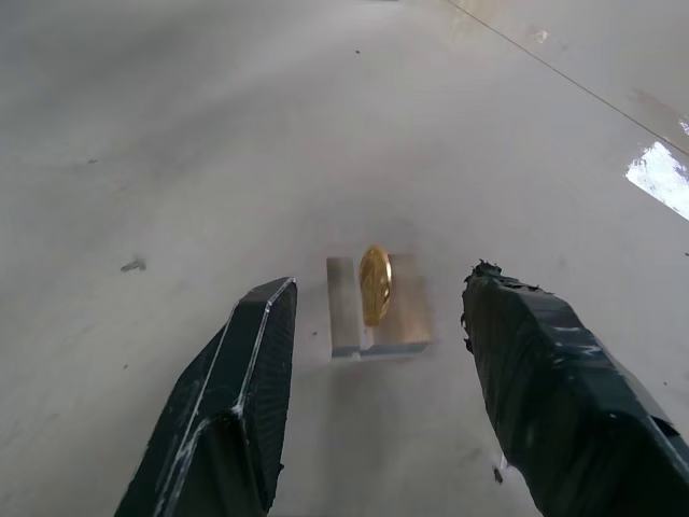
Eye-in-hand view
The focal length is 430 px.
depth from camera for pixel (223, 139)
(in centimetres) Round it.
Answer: It's roughly 17 centimetres from the lens.
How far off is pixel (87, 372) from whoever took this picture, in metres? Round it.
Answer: Maybe 0.12 metres.
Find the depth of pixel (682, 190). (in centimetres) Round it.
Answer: Estimated at 18 centimetres.
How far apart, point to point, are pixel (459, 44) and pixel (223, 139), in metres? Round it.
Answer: Roughly 0.13 metres.
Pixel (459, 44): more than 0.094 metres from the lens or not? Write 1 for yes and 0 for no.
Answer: 1
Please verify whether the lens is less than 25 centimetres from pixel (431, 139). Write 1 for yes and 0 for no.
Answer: 1
